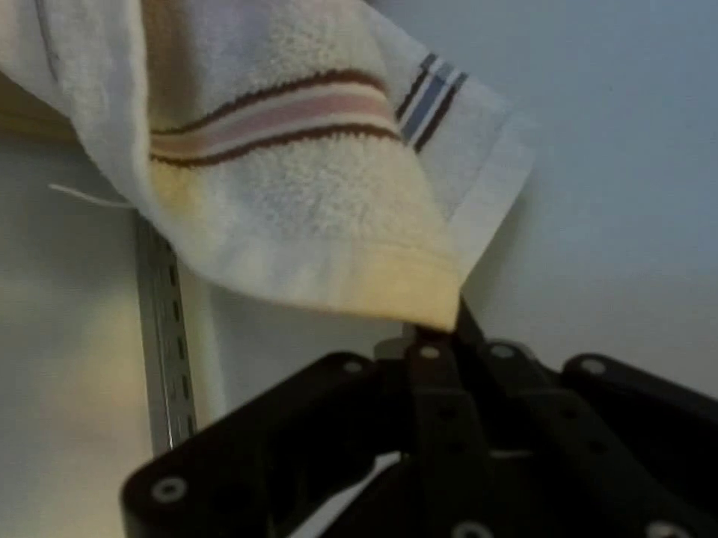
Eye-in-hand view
- How much distance lies between pixel (45, 340) and pixel (0, 373), point to point in mm?
= 39
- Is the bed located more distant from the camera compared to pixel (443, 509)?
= No bed in this image
- Find the slotted metal rail and give the pixel.
= (166, 336)
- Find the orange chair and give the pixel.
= Orange chair not visible
